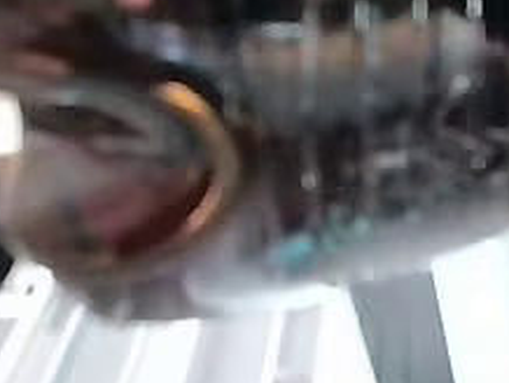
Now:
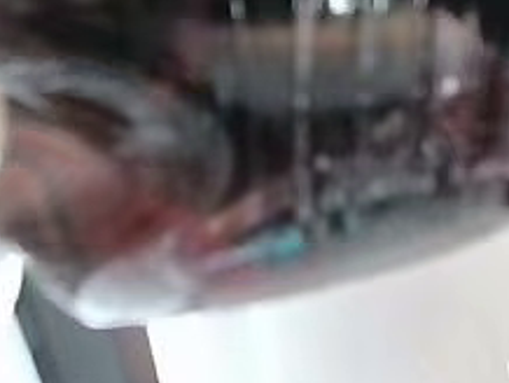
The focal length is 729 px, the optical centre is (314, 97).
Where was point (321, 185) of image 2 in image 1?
moved
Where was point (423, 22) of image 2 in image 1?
moved
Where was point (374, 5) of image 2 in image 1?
moved
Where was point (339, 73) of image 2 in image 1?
moved
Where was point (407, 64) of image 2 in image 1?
moved
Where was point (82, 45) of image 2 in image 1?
on the gripper
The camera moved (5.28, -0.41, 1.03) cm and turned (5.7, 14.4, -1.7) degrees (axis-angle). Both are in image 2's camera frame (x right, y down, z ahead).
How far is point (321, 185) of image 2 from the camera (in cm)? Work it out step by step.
In image 1: it moved, so can't triangulate
Depth by eye ≈ 7.9 cm
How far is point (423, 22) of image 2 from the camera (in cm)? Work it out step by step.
In image 1: it moved, so can't triangulate
Depth by eye ≈ 7.6 cm
